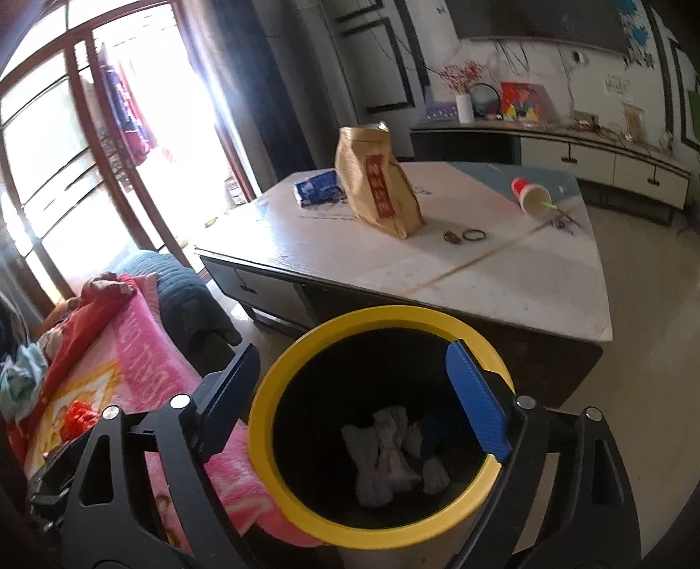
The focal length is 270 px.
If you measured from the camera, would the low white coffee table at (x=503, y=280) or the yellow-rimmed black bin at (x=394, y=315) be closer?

yellow-rimmed black bin

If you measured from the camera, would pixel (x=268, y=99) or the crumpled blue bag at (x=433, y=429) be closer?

crumpled blue bag at (x=433, y=429)

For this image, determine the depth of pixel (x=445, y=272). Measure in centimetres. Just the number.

46.8

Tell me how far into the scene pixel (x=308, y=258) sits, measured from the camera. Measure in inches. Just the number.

25.1

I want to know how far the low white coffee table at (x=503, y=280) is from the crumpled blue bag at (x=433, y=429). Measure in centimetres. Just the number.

27.5

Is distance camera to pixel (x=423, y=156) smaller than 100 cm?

no

